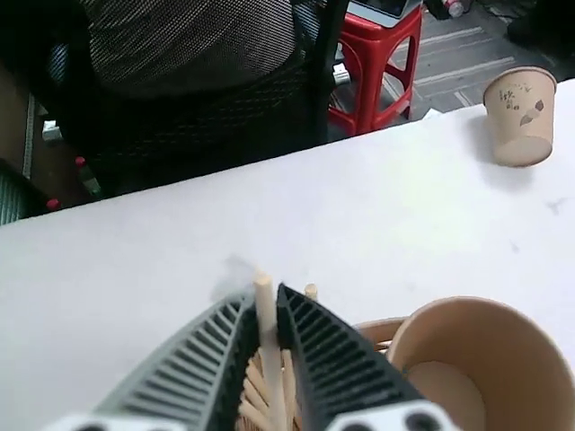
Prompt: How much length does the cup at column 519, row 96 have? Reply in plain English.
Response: It measures roughly 101 millimeters.

